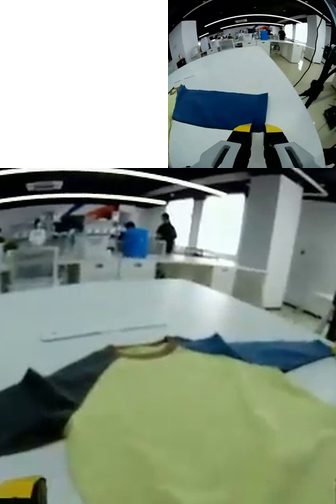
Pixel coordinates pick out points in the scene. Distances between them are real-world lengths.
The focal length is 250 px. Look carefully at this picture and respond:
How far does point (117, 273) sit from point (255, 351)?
6.990ft

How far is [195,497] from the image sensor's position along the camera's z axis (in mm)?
181

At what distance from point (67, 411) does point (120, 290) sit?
70.9 centimetres

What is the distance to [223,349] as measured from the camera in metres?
0.473

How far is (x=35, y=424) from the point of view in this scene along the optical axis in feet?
0.779

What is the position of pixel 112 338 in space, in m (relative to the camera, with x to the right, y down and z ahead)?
(-0.112, 0.004, 0.494)

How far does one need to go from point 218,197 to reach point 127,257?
422.0 cm

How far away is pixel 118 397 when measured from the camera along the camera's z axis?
1.012 feet

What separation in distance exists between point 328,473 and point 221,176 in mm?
5836

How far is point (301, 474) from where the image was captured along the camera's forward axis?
0.203m

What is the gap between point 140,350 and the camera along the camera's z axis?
1.449ft

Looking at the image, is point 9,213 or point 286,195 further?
point 9,213

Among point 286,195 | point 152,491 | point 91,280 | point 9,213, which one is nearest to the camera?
point 152,491

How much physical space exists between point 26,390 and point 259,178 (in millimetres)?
5066

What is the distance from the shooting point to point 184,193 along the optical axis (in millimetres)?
6115

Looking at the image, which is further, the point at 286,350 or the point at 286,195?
the point at 286,195

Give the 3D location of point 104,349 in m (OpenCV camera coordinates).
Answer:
(-0.114, 0.022, 0.433)

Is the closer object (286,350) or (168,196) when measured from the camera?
(286,350)

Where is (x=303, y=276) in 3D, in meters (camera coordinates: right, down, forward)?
(2.746, -1.328, 4.536)

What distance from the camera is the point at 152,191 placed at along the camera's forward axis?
631.9 centimetres

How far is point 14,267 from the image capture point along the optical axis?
1.852 m

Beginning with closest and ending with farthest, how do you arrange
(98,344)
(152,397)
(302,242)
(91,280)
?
(152,397) < (98,344) < (91,280) < (302,242)

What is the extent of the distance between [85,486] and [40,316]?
1.736ft
